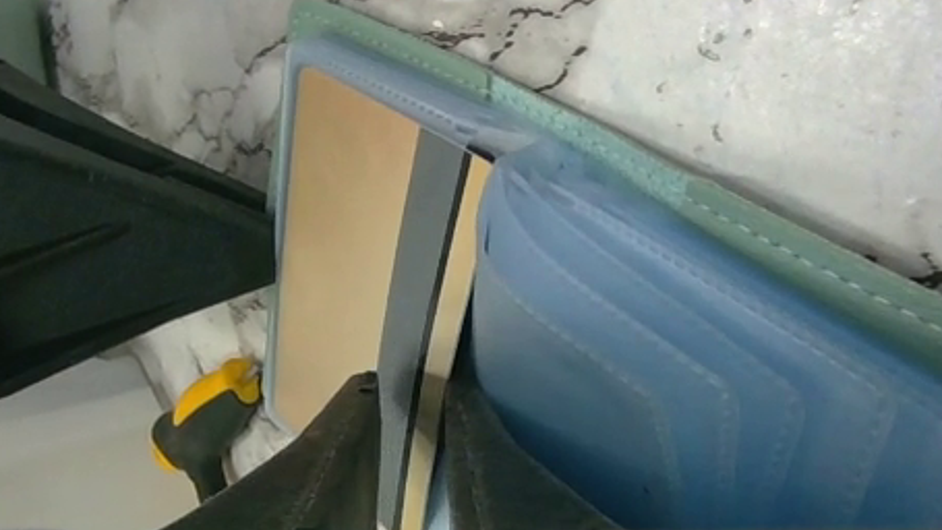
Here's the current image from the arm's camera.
I need to know whether the orange-handled implement @ 214,404 is less than 6 cm from the hand's fingertips. -> no
